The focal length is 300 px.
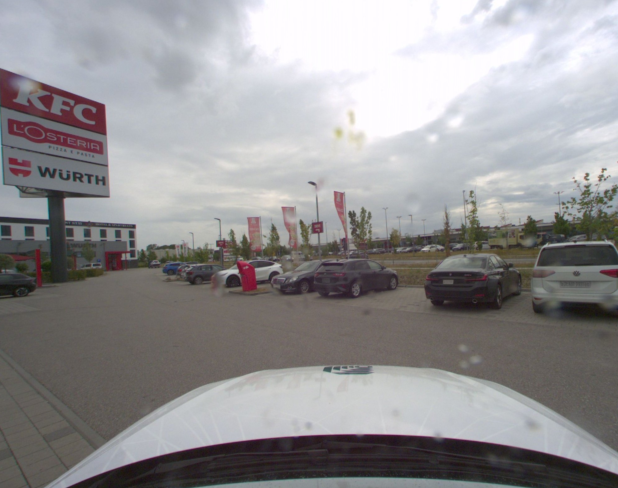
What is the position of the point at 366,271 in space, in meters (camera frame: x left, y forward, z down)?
(-2.36, 11.74, 1.08)

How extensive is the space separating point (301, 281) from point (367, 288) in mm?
3081

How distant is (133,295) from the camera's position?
702 inches

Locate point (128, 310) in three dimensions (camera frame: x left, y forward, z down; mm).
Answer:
(6307, 11552, 2357)

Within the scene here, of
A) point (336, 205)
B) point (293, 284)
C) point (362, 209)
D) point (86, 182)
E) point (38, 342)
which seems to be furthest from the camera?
point (86, 182)

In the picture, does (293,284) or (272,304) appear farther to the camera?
(293,284)

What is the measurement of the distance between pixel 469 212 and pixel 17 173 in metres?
39.2

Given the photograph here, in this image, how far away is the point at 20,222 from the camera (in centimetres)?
8658

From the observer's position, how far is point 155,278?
1453 inches

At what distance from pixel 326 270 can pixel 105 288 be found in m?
21.6

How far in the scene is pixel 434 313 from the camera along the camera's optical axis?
24.2 feet

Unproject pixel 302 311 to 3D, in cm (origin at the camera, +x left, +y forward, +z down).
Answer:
(13, 888, 194)

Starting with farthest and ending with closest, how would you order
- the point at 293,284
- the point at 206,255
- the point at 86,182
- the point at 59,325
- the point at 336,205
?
the point at 206,255, the point at 86,182, the point at 336,205, the point at 293,284, the point at 59,325

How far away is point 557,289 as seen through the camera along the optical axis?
19.0 feet

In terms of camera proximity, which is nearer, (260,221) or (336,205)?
(336,205)

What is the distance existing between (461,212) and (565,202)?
4.63 meters

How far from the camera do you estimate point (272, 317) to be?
26.9ft

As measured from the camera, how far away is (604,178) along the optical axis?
11145mm

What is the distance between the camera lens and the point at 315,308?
30.3 feet

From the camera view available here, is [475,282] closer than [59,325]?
Yes

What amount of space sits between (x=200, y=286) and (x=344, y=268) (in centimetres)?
1360

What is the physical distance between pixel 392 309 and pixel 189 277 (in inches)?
715

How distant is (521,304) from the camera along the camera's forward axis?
757cm
